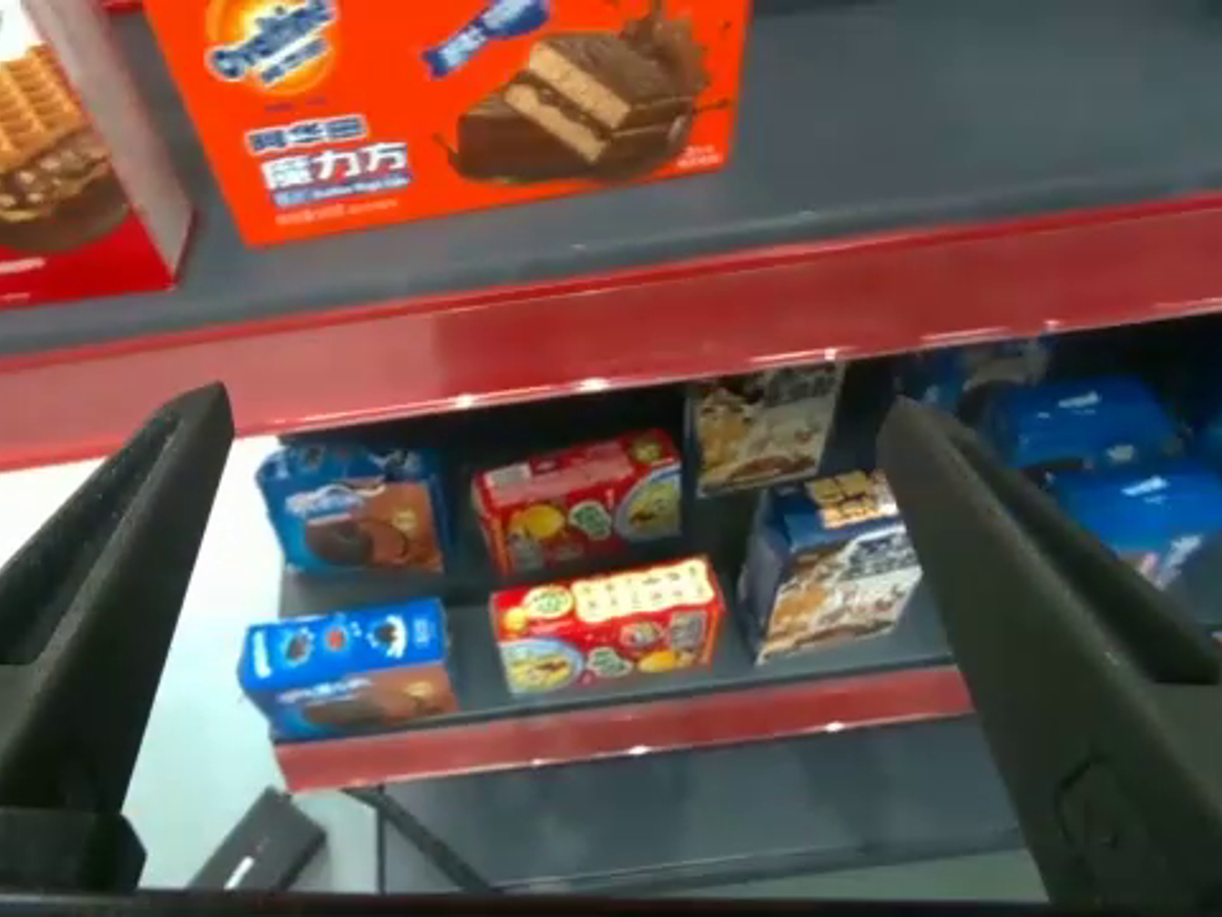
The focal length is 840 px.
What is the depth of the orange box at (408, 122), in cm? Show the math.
Physical span ≈ 14.2 cm
Edge pixels: (194, 122), (731, 122)
Span in the image = 731 - 194 = 537 px
Depth = focal length · physical span / span in the image = 840 · 14.2 / 537 = 22.2 cm
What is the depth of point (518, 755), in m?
0.566
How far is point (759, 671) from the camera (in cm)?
54.4
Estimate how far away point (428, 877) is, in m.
0.846
